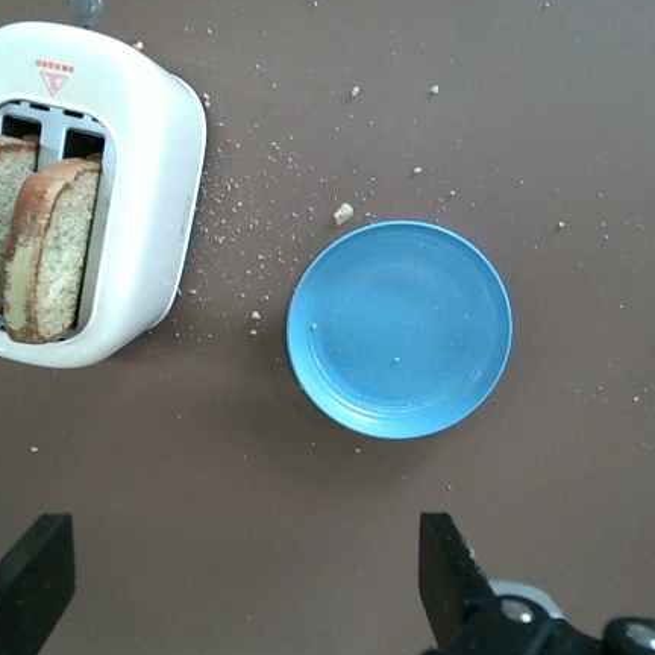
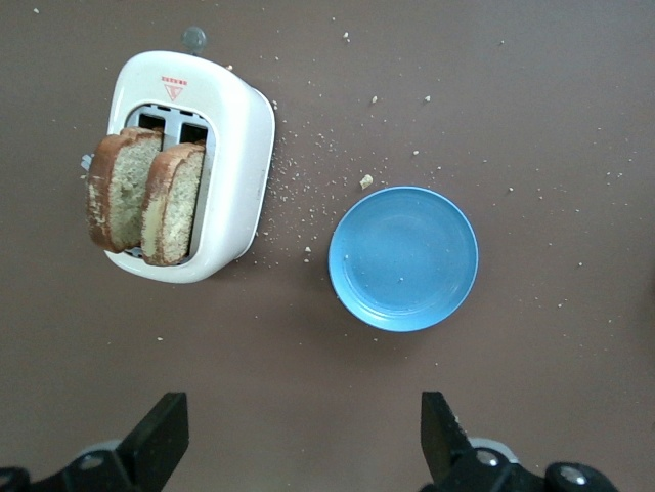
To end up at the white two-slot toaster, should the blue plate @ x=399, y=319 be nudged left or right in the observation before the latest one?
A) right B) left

B

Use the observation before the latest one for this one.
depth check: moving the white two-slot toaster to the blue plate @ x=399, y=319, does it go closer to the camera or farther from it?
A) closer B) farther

B

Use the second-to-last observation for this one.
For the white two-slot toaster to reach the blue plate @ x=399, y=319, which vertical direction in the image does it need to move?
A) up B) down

B

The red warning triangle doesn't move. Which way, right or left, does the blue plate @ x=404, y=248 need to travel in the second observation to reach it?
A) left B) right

A

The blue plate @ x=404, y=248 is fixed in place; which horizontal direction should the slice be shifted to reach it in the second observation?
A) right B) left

A

